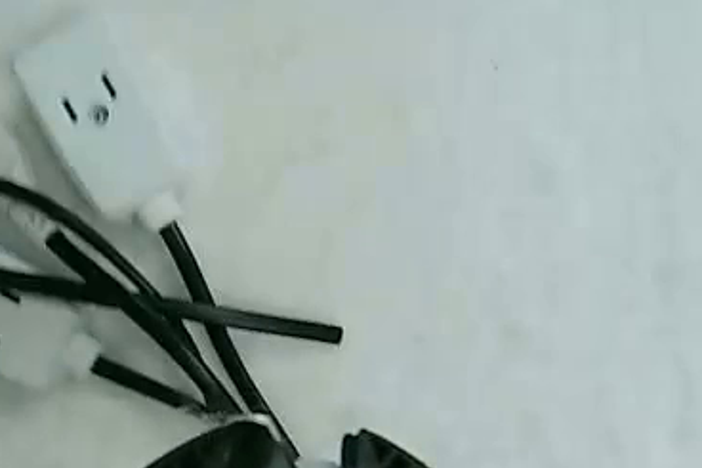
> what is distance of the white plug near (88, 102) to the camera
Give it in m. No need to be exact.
Approximately 0.22 metres
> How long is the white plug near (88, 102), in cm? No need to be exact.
Approximately 5 centimetres
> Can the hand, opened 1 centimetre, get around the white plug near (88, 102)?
No
